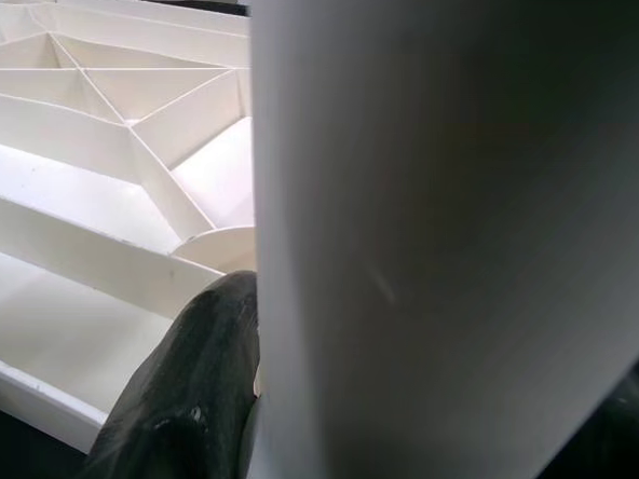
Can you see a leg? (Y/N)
Y
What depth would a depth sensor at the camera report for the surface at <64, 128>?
23.0 centimetres
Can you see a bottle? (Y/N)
N
